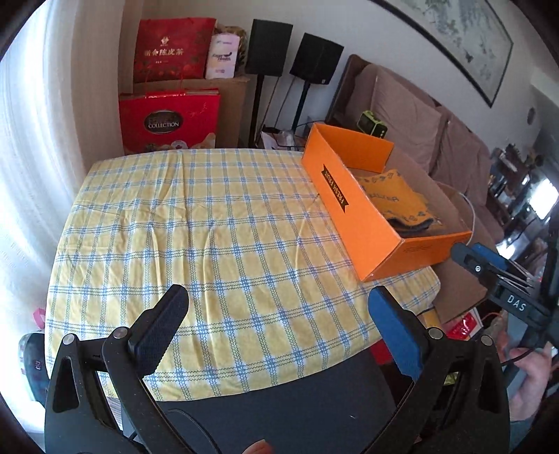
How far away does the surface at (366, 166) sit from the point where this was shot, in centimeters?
49.2 cm.
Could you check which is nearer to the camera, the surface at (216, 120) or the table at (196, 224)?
The table at (196, 224).
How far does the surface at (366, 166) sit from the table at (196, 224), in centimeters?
42.0 cm.
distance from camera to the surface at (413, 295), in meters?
0.272 m.
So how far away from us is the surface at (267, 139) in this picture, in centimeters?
72.5 cm.
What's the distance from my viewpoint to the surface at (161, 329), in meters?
0.072 m.
